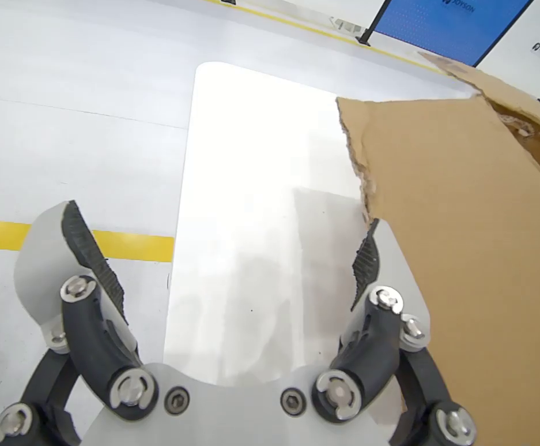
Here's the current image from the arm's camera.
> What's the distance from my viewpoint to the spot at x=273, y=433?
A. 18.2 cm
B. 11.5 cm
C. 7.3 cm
C. 7.3 cm
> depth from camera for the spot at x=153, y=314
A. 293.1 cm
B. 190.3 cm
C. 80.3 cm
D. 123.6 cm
C. 80.3 cm
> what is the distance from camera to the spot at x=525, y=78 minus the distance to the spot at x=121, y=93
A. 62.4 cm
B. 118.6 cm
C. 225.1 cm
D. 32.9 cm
C. 225.1 cm
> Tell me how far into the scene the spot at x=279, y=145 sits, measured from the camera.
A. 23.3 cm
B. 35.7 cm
B. 35.7 cm
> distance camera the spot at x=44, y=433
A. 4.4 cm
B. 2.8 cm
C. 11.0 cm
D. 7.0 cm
D. 7.0 cm
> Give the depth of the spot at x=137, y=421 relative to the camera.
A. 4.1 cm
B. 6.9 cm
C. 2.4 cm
B. 6.9 cm
